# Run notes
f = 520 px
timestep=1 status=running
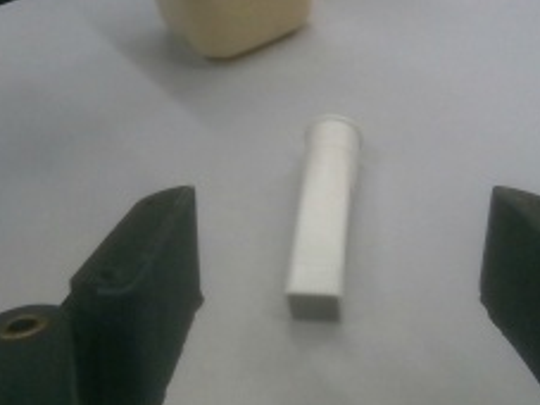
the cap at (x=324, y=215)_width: 1.9 cm
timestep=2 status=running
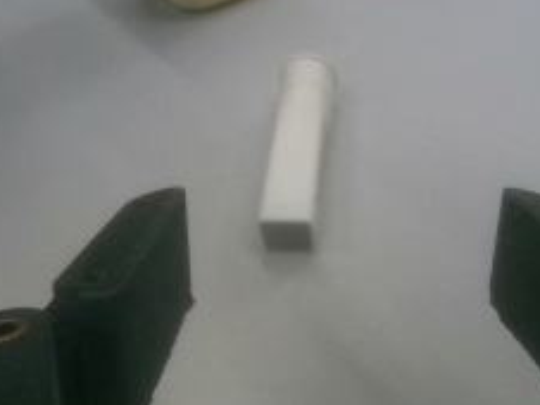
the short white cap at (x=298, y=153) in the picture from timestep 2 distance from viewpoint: 18.9 cm
